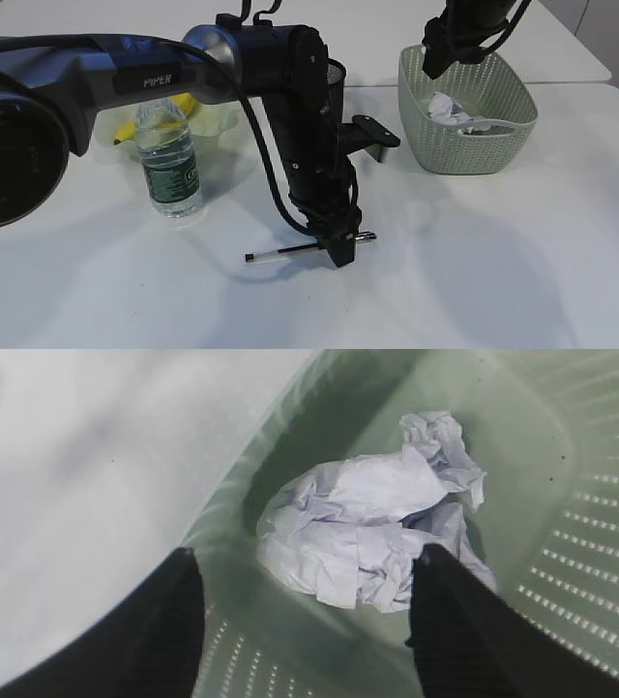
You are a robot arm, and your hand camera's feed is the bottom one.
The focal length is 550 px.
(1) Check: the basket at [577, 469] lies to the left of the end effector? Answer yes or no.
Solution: no
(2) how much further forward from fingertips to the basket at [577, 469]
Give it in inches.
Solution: around 5.6in
